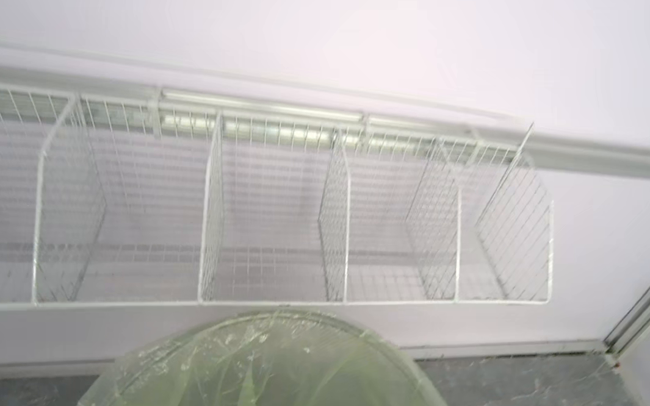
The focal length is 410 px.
deeper object, the spot at pixel (x=204, y=375) vs the spot at pixel (x=547, y=372): the spot at pixel (x=547, y=372)
the spot at pixel (x=447, y=53) range from camera: 41 centimetres
greater camera distance (the spot at pixel (x=531, y=165), the spot at pixel (x=282, y=305)): the spot at pixel (x=531, y=165)
the spot at pixel (x=195, y=79) camera depth: 41 centimetres
true distance the spot at pixel (x=547, y=372) to the bin at (x=364, y=342): 52 centimetres
the spot at pixel (x=371, y=85) z distance from camera: 42 centimetres
the spot at pixel (x=371, y=85) / the spot at pixel (x=282, y=305) distance: 22 centimetres
